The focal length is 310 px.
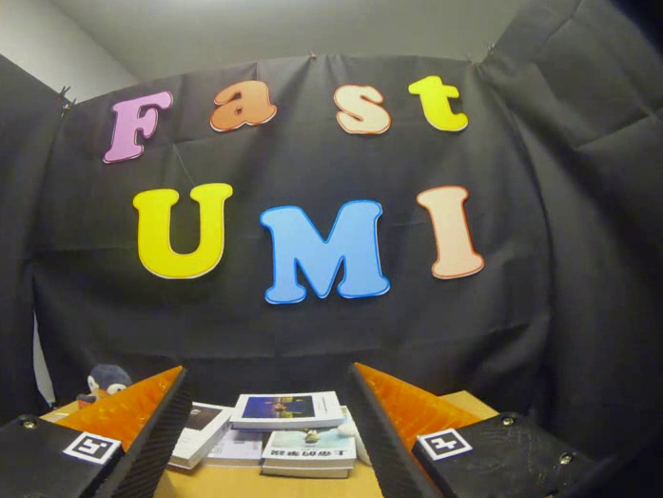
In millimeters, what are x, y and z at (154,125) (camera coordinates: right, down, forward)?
(-631, -537, 937)

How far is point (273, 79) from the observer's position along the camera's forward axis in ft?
3.27

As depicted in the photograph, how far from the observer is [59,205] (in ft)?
2.78

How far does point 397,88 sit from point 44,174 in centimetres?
146.4

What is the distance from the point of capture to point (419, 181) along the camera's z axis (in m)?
0.95

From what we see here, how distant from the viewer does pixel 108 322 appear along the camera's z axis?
2.712 feet

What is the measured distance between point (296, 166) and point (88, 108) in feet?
3.36

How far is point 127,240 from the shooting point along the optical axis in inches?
34.30

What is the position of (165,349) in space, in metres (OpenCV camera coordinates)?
(-0.512, 0.375, 0.839)

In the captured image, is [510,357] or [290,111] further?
[290,111]

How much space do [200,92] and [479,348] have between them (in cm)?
141.5

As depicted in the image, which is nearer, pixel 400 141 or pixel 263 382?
pixel 263 382

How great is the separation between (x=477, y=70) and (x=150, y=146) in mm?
1397

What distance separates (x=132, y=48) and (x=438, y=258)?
2.65 meters

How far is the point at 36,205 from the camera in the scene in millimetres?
799

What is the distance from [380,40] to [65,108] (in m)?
2.17

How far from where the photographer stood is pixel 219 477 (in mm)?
406

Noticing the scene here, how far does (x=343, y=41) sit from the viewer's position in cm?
187.3

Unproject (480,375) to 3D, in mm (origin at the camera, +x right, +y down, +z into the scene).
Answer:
(502, 452, 846)

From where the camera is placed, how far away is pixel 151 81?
3.196 ft
